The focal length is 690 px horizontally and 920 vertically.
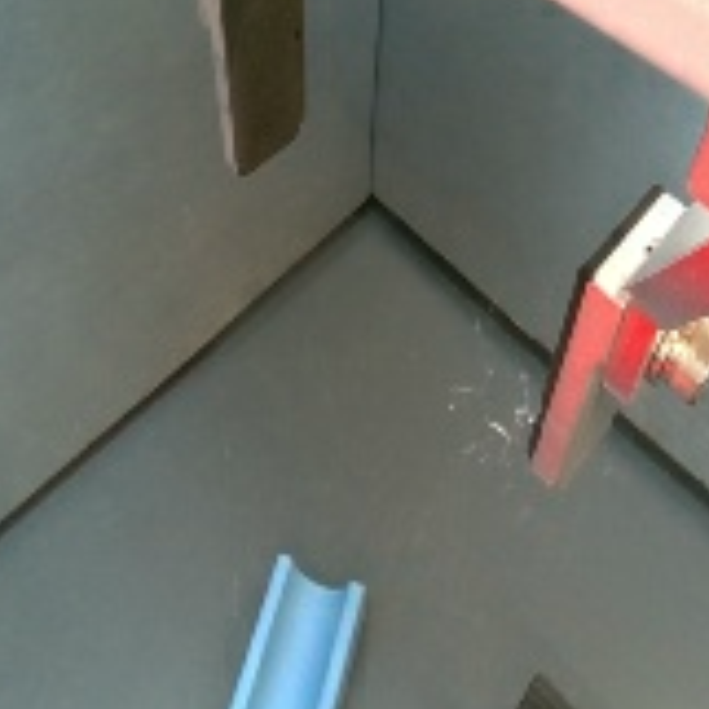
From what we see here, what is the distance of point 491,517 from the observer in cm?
31.8

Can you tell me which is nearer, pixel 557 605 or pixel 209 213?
pixel 557 605

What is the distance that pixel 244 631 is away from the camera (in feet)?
0.96

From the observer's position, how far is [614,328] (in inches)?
4.39

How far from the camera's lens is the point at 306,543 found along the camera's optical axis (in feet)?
1.02

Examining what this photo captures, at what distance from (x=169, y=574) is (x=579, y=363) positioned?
0.762ft

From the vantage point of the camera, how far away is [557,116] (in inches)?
14.00

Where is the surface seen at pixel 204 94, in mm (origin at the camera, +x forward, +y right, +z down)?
(357, -76, -99)

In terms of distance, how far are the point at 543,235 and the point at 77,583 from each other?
258 mm

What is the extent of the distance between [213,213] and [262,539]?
0.13 meters

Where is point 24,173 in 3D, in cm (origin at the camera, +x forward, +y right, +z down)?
(31.4, -14.9, -6.1)

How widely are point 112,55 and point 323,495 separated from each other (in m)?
0.19

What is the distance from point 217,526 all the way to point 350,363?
94mm

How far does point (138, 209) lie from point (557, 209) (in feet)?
0.69

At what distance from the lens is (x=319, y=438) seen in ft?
1.11

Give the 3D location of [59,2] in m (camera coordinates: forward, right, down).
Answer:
(0.322, -0.135, -0.121)

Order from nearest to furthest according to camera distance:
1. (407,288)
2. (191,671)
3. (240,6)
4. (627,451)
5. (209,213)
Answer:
(240,6) < (191,671) < (627,451) < (209,213) < (407,288)

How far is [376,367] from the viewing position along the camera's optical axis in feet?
1.18

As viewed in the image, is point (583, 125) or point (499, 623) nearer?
point (499, 623)

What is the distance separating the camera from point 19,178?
1.027ft

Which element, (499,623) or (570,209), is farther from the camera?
(570,209)

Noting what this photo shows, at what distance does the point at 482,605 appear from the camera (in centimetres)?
29.7

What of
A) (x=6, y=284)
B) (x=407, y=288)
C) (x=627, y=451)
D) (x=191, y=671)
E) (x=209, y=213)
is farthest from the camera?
(x=407, y=288)
